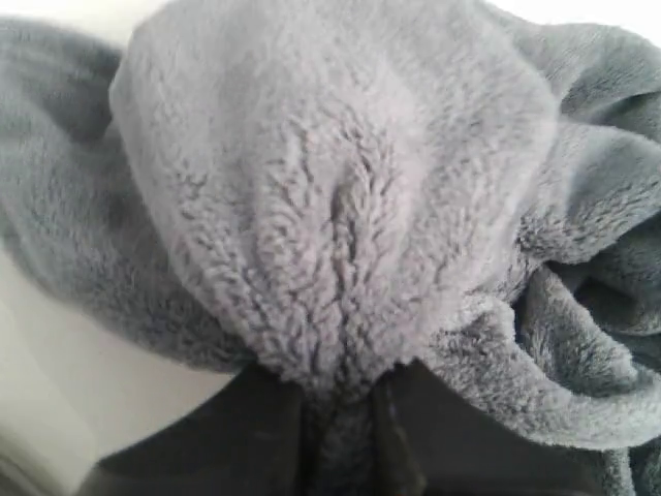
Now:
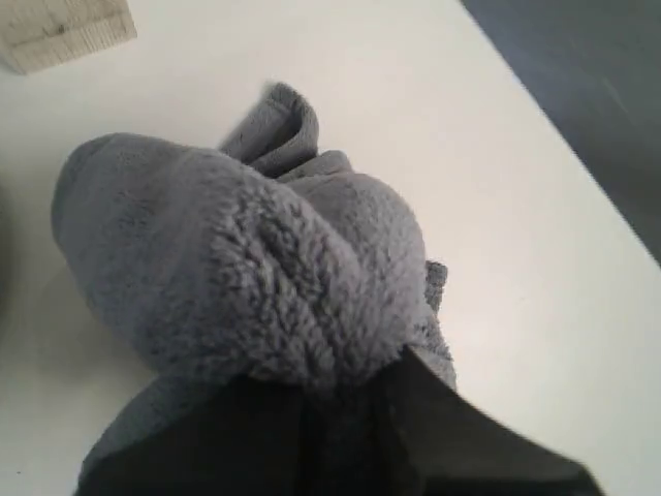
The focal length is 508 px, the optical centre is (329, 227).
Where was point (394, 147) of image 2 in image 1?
out of view
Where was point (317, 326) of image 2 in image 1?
moved
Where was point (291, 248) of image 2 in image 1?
moved
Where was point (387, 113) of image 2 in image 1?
out of view
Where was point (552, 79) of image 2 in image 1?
out of view
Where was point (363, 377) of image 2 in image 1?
on the gripper
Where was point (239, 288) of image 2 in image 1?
moved
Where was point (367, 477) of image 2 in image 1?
on the gripper
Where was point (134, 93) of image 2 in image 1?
hidden
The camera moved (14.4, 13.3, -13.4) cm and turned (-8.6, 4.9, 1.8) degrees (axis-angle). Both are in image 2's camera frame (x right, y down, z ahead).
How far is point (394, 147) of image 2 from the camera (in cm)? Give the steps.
Match in image 1: out of view, so can't triangulate
Estimated depth ≈ 38.4 cm
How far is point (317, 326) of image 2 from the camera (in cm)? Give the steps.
Match in image 1: it moved, so can't triangulate
Estimated depth ≈ 9.1 cm
